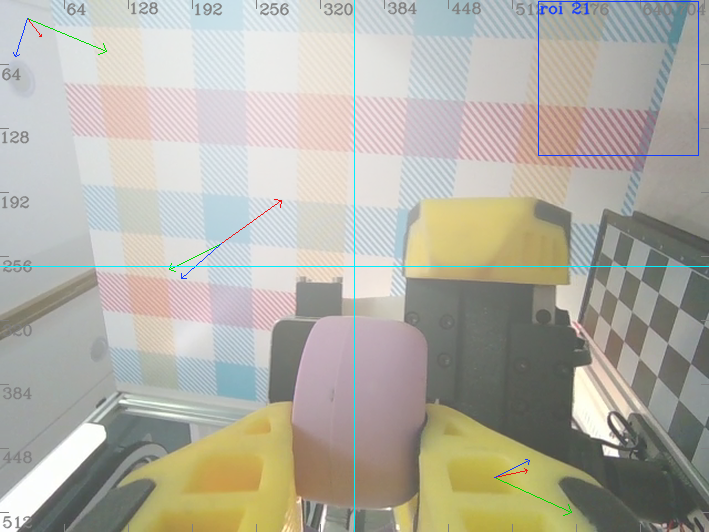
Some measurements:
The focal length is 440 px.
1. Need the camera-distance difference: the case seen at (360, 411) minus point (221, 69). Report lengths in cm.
-61.9 cm
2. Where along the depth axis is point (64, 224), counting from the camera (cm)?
212.5 cm
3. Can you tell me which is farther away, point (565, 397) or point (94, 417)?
point (94, 417)
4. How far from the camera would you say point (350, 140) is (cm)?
70.5 cm
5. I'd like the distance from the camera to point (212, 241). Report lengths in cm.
80.7 cm
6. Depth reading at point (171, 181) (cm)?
78.0 cm
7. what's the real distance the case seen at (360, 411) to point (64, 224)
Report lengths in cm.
249.0 cm
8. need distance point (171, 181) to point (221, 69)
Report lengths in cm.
21.6 cm
